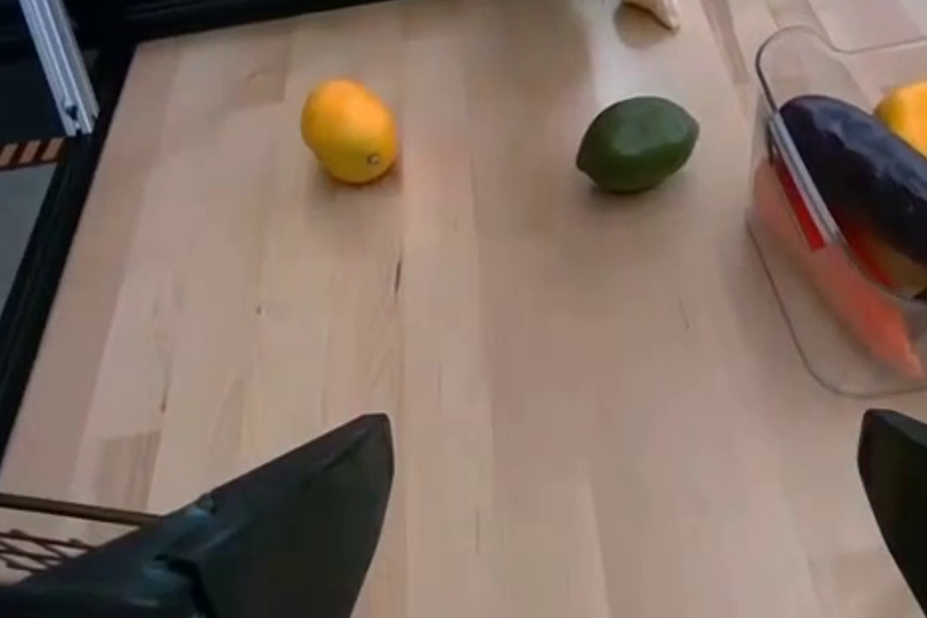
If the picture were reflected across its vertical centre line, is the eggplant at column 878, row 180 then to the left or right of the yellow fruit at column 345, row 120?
left

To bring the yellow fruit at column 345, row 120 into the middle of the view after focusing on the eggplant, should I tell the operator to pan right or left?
left

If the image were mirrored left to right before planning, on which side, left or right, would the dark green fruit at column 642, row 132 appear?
left

